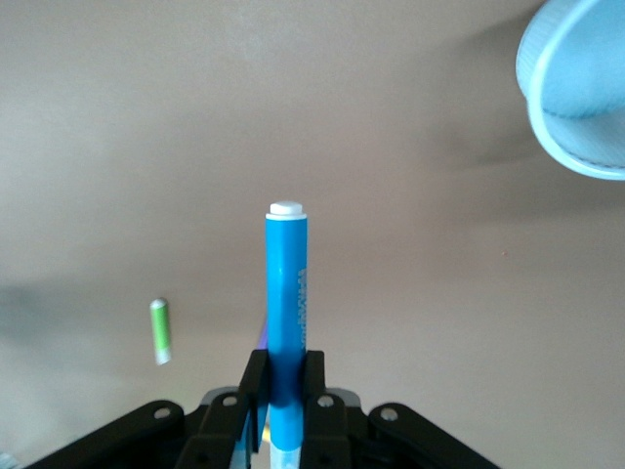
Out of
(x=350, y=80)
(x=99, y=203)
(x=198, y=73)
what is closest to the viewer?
(x=350, y=80)

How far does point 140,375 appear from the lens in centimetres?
64.8

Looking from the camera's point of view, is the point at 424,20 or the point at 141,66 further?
the point at 141,66

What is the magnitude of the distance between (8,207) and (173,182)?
302 mm

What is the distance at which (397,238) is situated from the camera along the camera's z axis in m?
0.35

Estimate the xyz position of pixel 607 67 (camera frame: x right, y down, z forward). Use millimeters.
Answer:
(178, -102, 229)

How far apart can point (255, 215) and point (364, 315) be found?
158 millimetres

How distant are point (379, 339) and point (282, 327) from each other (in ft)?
0.98

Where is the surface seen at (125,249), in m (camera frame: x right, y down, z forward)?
(-0.243, 0.017, 0.482)

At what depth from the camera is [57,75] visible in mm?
374

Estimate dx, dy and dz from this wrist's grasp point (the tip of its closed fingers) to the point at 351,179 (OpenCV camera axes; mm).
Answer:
(42, -109, 166)

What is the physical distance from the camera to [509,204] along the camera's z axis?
29.7 centimetres

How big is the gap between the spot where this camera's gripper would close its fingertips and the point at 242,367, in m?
0.40

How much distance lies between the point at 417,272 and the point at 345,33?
214 mm

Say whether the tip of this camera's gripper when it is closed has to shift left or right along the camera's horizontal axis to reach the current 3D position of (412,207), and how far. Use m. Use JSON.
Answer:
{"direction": "right", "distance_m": 0.095}

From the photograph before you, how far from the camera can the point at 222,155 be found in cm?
36.0

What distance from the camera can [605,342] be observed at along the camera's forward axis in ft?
1.09

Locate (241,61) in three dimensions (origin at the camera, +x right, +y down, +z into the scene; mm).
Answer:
(-60, -142, 306)

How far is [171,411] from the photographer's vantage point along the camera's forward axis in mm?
111

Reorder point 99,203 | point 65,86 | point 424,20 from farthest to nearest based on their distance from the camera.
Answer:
1. point 99,203
2. point 65,86
3. point 424,20

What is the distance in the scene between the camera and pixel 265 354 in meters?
0.15

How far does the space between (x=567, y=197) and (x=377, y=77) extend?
0.17 m

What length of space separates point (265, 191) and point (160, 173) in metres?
0.12

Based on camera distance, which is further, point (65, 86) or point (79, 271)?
point (79, 271)

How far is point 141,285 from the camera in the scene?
0.51 meters

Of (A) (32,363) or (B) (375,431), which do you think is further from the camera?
(A) (32,363)

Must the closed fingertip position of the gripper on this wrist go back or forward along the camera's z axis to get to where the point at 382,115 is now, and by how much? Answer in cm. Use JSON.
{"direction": "forward", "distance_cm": 12.9}
